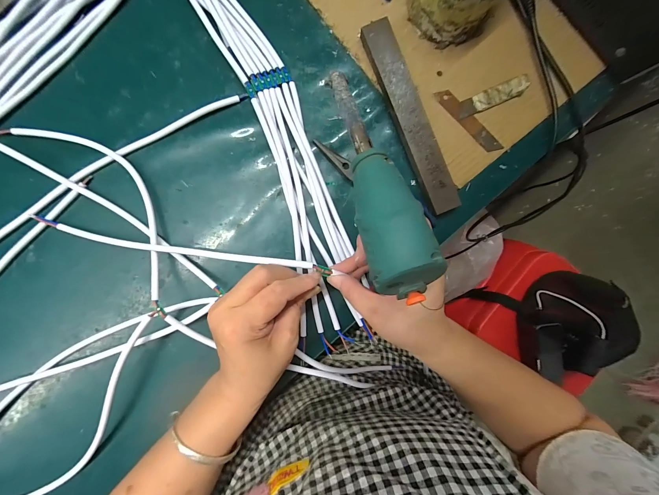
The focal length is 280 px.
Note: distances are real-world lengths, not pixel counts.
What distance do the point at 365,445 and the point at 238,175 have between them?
276 mm

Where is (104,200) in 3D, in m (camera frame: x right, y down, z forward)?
(-0.234, -0.049, 0.293)

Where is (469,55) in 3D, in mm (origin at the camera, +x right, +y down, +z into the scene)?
(156, -214, 314)

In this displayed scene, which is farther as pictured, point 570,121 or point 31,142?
point 570,121

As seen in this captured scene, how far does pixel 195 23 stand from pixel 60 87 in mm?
156

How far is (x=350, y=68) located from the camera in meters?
0.31

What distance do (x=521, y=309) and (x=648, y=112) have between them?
1.18 meters

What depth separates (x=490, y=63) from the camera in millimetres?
314

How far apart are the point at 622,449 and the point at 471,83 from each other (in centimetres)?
36.9

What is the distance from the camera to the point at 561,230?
1.17m

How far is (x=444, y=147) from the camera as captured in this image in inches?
12.24

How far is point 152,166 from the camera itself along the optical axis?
0.30 meters

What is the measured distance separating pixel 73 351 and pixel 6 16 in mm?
344

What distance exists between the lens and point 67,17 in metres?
0.29

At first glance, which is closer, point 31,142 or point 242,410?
point 242,410

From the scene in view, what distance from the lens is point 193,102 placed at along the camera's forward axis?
302mm

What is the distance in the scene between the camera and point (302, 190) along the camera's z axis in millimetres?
300

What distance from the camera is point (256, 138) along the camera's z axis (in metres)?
0.30

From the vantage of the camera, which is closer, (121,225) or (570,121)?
(121,225)

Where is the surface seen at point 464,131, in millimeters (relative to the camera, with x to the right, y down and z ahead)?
(150, -128, 313)

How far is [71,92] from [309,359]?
376 millimetres
